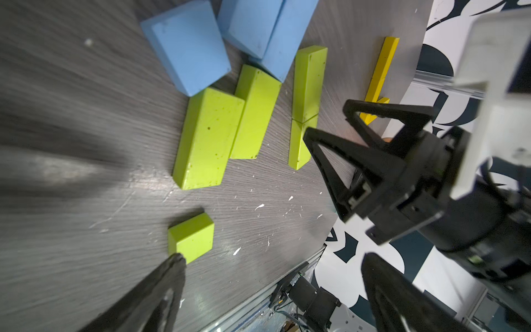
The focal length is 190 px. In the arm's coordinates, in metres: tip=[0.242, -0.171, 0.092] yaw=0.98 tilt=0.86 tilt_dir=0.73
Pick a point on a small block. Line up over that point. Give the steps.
Small block: at (213, 116)
Spot straight below the gripper: (190, 187)
Gap right in the image ≈ 0.019 m
Gap up in the image ≈ 0.050 m
Image right, in the arm's axes = (cos(yaw), sin(yaw)) = (cos(0.98), sin(0.98)) = (0.557, 0.830)
Image up, in the arm's axes = (-sin(yaw), cos(yaw)) = (-0.830, 0.557)
Move = gap right · image right + gap up · image up = 0.019 · (0.557, 0.830) + 0.050 · (-0.830, 0.557) = (-0.031, 0.044) m
New position = tip + move = (0.242, -0.171) + (-0.031, 0.044) = (0.211, -0.127) m
Distance to move = √((-0.031)² + 0.044²) = 0.054 m
Already lined up (within 0.02 m)? 0.054 ≥ 0.02, so no
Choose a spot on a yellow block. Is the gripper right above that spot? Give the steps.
Yellow block: at (299, 157)
Spot straight below the gripper: (190, 187)
Gap right in the image ≈ 0.117 m
Gap up in the image ≈ -0.031 m, after correcting for the viewing angle (in raw pixels, the point is above the landing spot)
Image right, in the arm's axes = (cos(yaw), sin(yaw)) = (cos(0.98), sin(0.98)) = (0.557, 0.830)
Image up, in the arm's axes = (-sin(yaw), cos(yaw)) = (-0.830, 0.557)
Move = gap right · image right + gap up · image up = 0.117 · (0.557, 0.830) + (-0.031) · (-0.830, 0.557) = (0.091, 0.080) m
New position = tip + move = (0.242, -0.171) + (0.091, 0.080) = (0.333, -0.091) m
Distance to move = √(0.091² + 0.080²) = 0.121 m
Lined up (within 0.02 m)? 0.121 ≥ 0.02, so no
